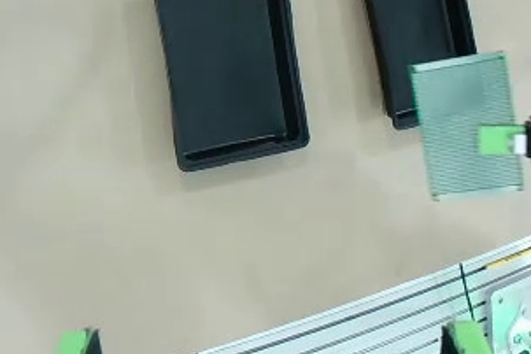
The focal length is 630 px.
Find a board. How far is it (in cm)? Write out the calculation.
Position in the image: (456, 116)
Opposite edges: (459, 58), (481, 191)
Size in pixels = sqrt((481 - 459)^2 + (191 - 58)^2) = 135 px
True size ≈ 11.4 cm
Distance from the camera = focal length * true size / size in pixels = 630 * 11.4 / 135 = 53.2 cm
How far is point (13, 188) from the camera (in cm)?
55.4
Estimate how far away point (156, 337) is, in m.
0.618
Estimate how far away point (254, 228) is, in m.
0.654
